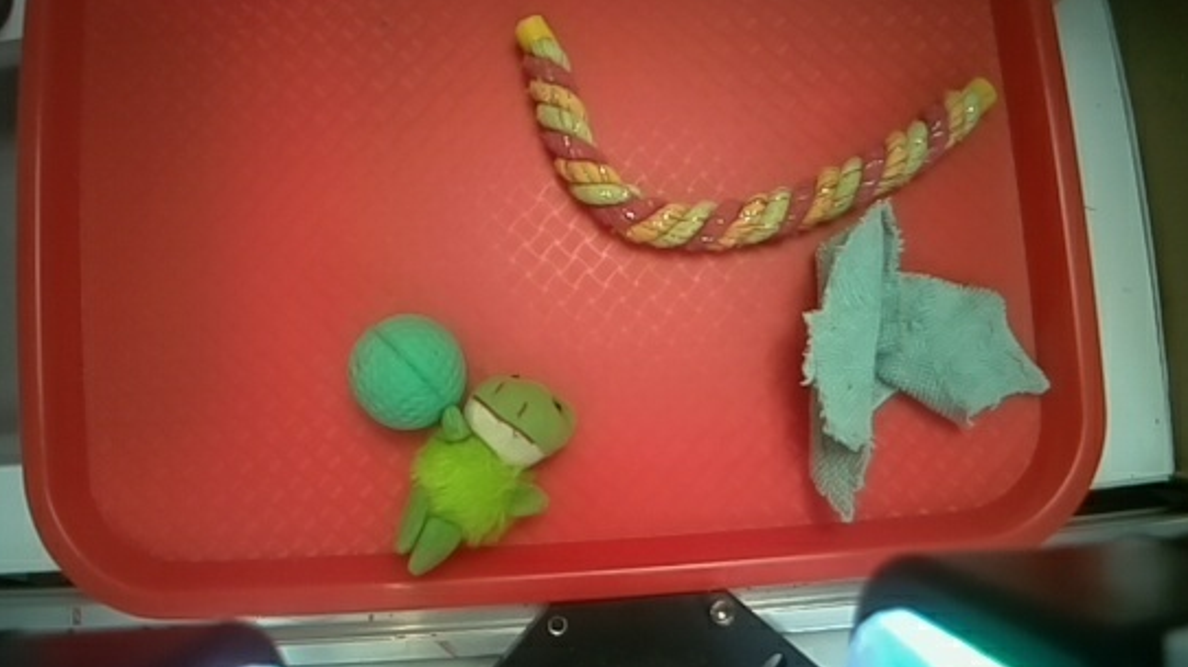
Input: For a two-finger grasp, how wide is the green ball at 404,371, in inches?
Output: ~1.5 inches.
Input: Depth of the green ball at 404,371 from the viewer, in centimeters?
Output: ~23.7 centimeters.
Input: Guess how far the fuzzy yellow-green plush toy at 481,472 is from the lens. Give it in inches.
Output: ~9.5 inches.
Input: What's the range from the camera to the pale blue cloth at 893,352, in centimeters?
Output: ~25.8 centimeters.
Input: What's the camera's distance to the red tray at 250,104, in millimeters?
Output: ~269 millimeters.
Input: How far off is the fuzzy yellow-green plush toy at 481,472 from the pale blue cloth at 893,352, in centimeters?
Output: ~15.2 centimeters.
